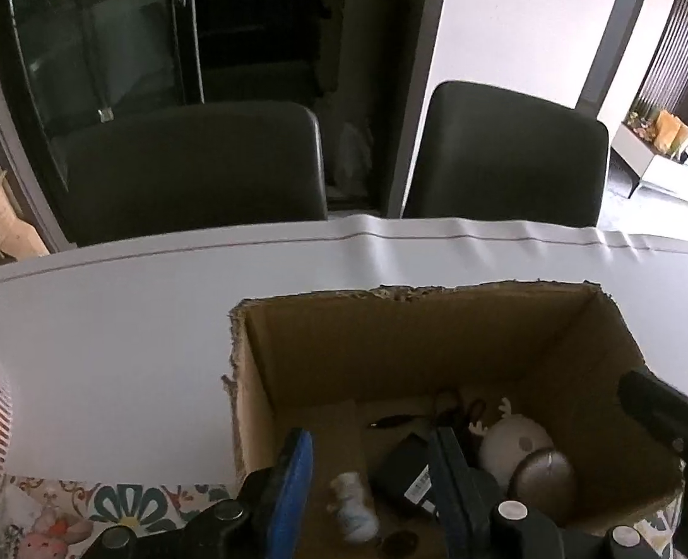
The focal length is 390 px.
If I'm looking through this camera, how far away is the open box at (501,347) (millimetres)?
~261 mm
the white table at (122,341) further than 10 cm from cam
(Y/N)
Y
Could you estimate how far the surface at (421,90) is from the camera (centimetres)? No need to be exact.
~114 cm
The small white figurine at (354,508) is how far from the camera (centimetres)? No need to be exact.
~24 cm
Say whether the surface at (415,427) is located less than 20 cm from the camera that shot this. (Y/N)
N
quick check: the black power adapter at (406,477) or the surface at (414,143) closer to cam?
The black power adapter at (406,477)
